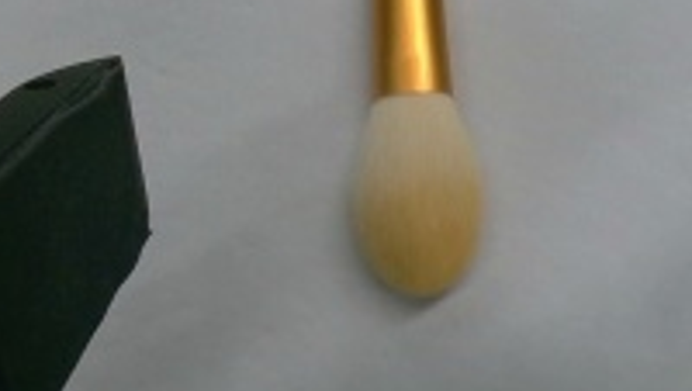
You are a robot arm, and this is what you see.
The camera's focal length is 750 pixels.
Input: Please verify whether the lens is less than 300mm from point (621, 268).
Output: Yes.
Input: For this image, determine the depth of point (198, 226). Answer in mm.
Output: I'd say 148mm.
Input: Find the real distance, not the image one, between point (198, 226) and point (112, 333). Answer in mm.
Output: Estimated: 25mm.
